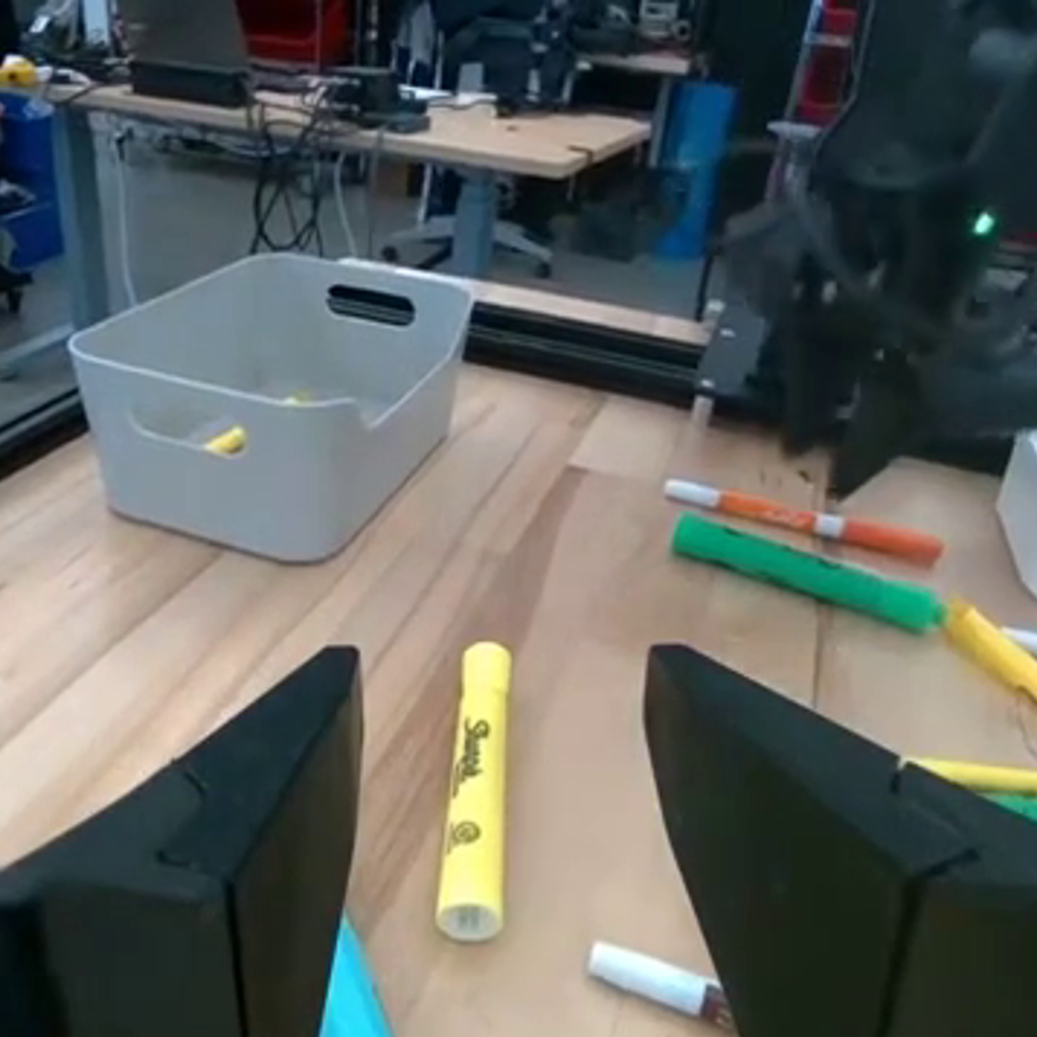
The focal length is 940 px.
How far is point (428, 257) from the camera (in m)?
2.818
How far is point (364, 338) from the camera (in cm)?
55.8
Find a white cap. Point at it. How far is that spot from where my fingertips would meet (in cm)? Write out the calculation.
Where the fingertips would meet: at (513, 695), depth ≈ 11.0 cm
White cap: at (623, 968), depth ≈ 25.5 cm
Forward = object depth − fingertip depth = 25.5 − 11.0 = 14.5 cm
Right of the fingertips ≈ 4.4 cm
Down from the fingertips ≈ 10.0 cm
Total distance = √(forward² + right² + down²) = √(14.5² + 4.4² + 10.0²) = 18.2 cm
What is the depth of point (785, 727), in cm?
8.1
